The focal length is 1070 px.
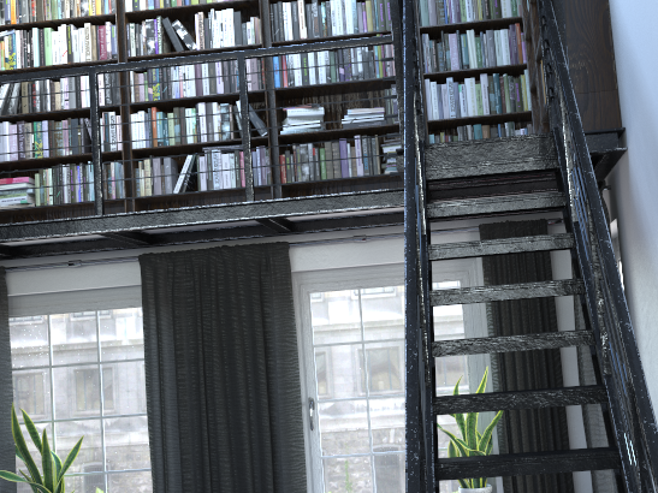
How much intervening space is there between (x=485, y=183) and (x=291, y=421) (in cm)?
194

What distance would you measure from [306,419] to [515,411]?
1300mm

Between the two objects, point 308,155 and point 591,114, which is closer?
point 591,114

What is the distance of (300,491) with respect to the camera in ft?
21.0

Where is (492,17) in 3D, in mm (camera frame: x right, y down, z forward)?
(975, -1367, 6284)

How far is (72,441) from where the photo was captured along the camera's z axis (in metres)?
6.85

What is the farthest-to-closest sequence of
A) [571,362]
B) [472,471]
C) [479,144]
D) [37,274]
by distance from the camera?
[37,274], [571,362], [479,144], [472,471]

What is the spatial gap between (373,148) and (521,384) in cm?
164

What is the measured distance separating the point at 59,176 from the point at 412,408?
14.5ft

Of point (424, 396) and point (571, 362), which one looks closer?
point (424, 396)

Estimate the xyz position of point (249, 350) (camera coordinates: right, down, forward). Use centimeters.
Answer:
(-48, 63, 649)

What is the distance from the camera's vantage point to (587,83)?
4.43 metres

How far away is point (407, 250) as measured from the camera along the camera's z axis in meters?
3.12

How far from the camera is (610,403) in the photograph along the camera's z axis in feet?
10.3

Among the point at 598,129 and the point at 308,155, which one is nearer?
the point at 598,129

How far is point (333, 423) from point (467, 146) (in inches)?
108

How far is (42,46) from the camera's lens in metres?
6.68

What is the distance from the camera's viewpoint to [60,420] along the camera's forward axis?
6855 millimetres

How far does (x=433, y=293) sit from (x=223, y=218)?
2259mm

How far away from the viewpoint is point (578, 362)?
5.98 meters

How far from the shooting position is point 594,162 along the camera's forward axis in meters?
4.94

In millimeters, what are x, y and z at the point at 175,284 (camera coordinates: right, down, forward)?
(-938, 230, 6570)

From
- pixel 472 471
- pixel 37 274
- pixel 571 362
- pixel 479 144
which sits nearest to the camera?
pixel 472 471
